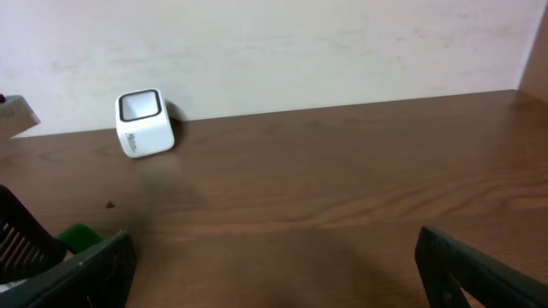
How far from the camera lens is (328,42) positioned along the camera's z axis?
0.533 meters

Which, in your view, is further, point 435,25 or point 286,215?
point 435,25

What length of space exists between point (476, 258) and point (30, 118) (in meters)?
0.275

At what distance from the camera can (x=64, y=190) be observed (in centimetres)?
42.6

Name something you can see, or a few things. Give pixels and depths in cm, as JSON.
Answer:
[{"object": "scanner", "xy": [143, 122], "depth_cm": 46.8}, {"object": "green lid", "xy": [79, 234], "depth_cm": 25.4}]

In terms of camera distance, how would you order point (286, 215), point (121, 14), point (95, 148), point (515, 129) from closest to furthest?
point (286, 215) → point (515, 129) → point (121, 14) → point (95, 148)

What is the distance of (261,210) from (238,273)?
88 mm

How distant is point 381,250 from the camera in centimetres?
27.7

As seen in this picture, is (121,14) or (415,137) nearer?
(415,137)

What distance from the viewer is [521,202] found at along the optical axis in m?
0.313

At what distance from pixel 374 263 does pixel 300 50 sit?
0.413 metres

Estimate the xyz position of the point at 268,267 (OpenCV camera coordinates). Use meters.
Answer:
(-0.003, 0.113, 0.274)

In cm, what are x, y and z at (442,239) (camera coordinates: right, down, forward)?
(5.0, 2.6, 8.1)

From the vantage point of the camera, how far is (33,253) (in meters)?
0.186

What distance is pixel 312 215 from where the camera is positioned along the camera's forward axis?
1.080 feet

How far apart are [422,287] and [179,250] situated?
241mm

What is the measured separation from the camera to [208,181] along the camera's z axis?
16.03 inches

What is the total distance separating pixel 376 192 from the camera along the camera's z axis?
0.352 meters
